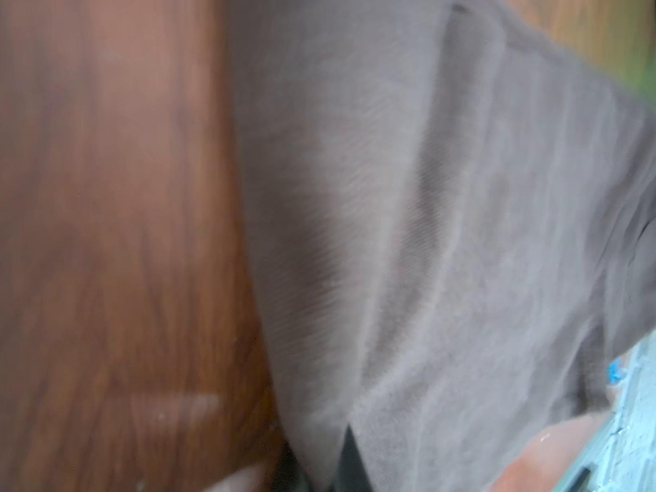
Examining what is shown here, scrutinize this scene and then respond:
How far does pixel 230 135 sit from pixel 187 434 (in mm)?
76

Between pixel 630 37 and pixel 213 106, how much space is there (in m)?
0.318

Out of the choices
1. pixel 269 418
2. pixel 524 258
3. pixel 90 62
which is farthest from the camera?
pixel 524 258

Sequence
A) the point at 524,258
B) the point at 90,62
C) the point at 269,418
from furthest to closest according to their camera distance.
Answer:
the point at 524,258, the point at 269,418, the point at 90,62

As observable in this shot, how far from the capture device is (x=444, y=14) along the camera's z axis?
87mm

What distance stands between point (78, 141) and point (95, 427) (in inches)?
2.34

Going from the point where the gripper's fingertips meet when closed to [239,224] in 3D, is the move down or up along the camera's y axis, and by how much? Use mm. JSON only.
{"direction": "up", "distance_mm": 57}

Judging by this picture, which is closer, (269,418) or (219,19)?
(219,19)

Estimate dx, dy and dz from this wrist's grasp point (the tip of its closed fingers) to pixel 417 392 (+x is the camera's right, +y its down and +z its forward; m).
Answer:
(0.038, 0.002, 0.015)

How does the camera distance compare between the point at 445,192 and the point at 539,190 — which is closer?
the point at 445,192

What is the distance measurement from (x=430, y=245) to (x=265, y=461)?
0.288 ft

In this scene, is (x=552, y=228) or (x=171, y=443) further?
(x=552, y=228)

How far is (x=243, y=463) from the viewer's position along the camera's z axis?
0.280 feet

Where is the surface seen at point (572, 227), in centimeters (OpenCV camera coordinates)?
(15.2, -1.1, 17.5)

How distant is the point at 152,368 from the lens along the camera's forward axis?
0.218ft

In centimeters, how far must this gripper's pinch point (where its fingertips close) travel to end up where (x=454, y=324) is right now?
6.1

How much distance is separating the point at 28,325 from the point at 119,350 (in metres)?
0.017

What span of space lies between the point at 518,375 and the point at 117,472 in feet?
0.618

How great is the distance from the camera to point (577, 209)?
0.178 metres

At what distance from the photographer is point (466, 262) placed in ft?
0.363

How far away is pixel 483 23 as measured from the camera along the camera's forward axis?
0.095 m

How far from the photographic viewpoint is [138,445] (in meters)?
0.067

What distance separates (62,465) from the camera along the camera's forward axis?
0.059m

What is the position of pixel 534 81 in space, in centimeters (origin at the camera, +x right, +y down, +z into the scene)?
(9.5, -7.1, 13.0)

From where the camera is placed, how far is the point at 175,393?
70 mm

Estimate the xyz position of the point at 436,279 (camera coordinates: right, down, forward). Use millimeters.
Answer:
(39, 12, 99)

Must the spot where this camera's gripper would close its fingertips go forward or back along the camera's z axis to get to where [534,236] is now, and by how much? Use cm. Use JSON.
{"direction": "forward", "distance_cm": 4.9}
